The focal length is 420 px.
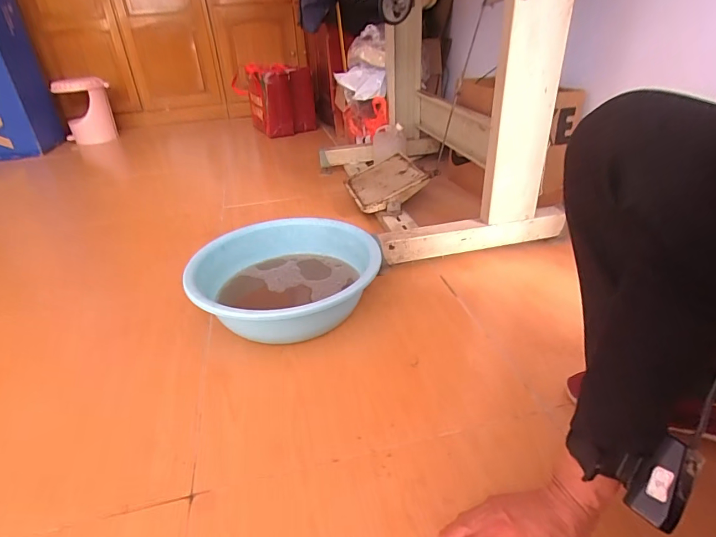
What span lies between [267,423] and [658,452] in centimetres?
47.4

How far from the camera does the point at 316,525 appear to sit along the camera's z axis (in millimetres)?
494

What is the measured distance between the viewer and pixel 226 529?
1.610ft

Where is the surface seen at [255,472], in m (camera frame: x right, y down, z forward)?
(-0.135, 0.269, 0.554)

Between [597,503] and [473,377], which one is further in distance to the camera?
[473,377]

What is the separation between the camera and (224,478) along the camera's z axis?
55.0cm

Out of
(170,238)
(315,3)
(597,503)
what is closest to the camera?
(597,503)

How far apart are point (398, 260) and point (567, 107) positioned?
0.561m

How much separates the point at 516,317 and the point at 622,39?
25.69 inches

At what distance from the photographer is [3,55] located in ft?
6.705

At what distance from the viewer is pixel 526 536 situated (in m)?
0.360

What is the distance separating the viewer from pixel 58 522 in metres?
0.511

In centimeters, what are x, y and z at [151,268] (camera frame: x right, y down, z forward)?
(-51.3, -0.1, 104.3)

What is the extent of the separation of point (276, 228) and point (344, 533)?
630mm

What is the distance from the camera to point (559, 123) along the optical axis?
1.017m

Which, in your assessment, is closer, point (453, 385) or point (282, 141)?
point (453, 385)

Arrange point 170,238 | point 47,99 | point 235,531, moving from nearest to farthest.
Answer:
point 235,531 → point 170,238 → point 47,99

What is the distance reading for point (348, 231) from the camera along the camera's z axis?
90.9 cm

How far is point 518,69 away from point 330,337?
0.590m

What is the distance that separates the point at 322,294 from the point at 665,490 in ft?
1.993

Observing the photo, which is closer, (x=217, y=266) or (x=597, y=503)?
(x=597, y=503)

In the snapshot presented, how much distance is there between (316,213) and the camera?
4.422 feet

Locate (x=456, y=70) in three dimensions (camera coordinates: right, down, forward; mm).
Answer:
(386, -771, 1640)
